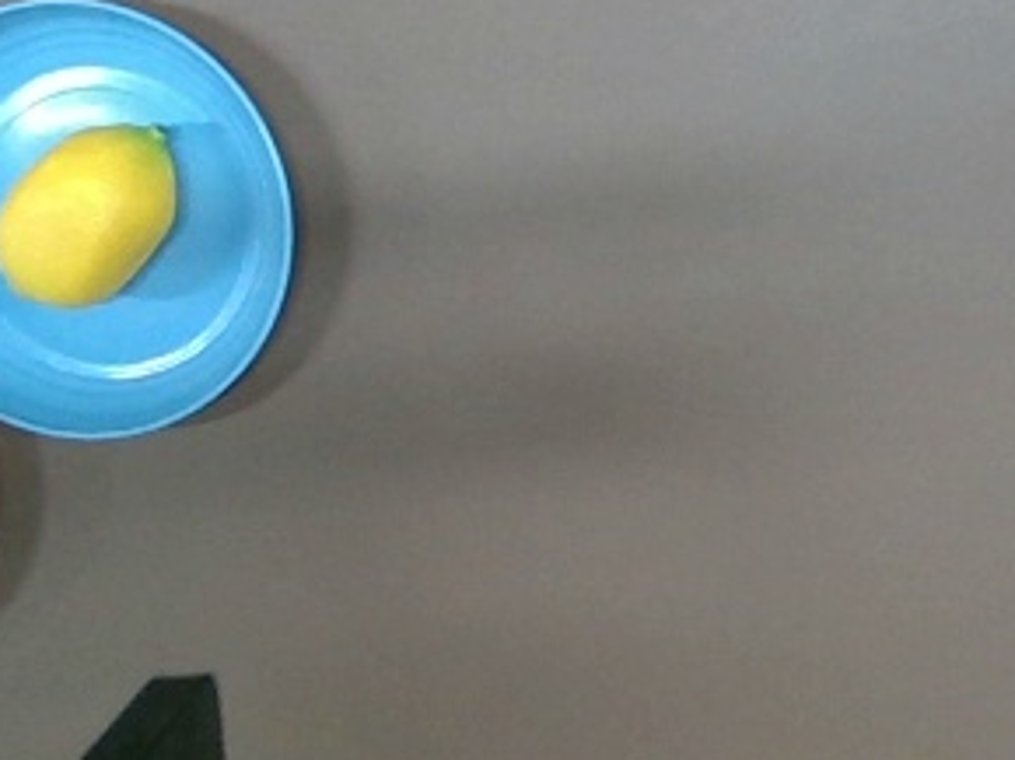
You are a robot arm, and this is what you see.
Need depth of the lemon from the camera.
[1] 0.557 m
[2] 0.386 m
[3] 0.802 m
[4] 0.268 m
1

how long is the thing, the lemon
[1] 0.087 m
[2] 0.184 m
1

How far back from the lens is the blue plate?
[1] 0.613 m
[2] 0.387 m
1

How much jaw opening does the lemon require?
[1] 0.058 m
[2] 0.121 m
1

